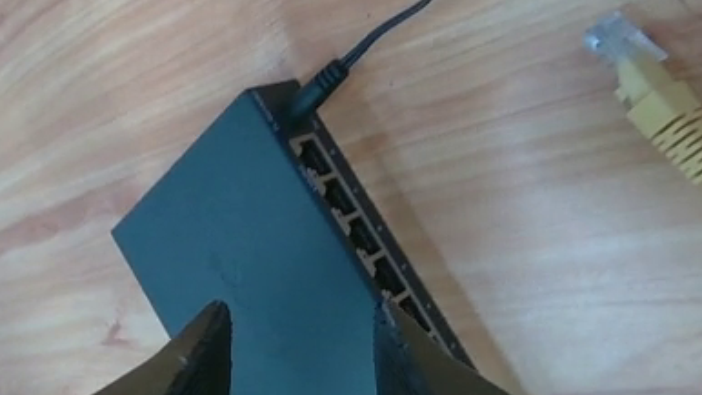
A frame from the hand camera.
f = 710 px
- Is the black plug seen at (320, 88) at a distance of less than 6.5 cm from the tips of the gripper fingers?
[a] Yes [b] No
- [b] No
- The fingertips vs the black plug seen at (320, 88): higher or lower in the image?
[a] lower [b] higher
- [a] lower
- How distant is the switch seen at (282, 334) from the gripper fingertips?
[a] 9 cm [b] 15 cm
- [a] 9 cm
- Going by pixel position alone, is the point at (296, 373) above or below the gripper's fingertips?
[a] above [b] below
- [b] below
